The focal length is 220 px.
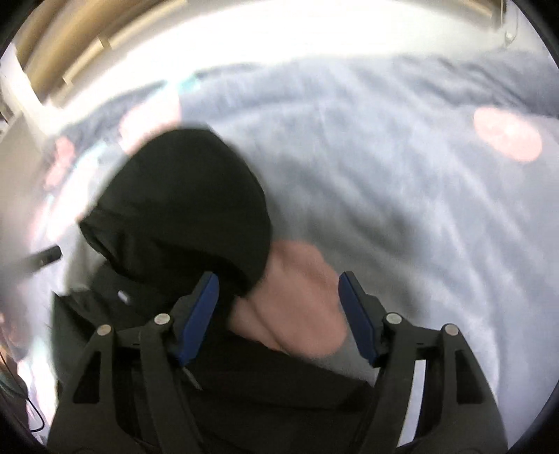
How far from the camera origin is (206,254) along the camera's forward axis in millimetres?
157

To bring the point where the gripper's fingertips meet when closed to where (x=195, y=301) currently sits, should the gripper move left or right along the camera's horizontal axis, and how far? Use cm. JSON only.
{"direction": "left", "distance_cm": 3.6}

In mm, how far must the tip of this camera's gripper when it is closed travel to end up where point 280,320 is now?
68

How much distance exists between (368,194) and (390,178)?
3.6 centimetres

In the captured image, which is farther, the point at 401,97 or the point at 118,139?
the point at 118,139

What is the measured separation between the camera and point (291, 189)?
242mm

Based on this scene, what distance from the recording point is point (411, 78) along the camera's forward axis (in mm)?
255

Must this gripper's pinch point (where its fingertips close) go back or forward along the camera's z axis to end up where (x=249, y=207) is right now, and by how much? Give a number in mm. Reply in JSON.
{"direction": "forward", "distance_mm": 46}

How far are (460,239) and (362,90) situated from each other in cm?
25.9

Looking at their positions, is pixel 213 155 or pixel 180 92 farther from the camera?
pixel 180 92

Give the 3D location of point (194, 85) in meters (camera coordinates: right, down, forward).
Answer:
(-0.191, -0.317, 0.390)

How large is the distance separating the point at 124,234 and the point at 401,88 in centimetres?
42.4

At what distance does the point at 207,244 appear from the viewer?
6.25 inches

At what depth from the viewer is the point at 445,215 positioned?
0.17 m

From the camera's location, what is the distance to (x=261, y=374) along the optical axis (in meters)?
0.13

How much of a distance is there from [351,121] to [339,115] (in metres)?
0.02

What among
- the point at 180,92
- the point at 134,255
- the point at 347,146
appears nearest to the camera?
the point at 134,255

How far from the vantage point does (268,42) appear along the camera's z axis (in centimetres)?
33.4

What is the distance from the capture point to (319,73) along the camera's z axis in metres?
0.31

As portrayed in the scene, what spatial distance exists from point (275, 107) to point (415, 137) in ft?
0.71

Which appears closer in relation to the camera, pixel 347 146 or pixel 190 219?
pixel 190 219

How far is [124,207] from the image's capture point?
0.553 ft

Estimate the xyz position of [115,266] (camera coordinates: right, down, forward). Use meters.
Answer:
(-0.153, 0.041, 0.157)

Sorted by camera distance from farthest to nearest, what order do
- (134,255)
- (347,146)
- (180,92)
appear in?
(180,92) → (347,146) → (134,255)

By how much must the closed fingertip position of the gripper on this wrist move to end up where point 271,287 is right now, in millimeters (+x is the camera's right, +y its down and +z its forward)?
(-7, 22, 64)

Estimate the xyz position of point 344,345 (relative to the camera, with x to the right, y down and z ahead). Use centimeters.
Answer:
(5.6, 10.3, 15.6)

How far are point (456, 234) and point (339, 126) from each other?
0.20 metres
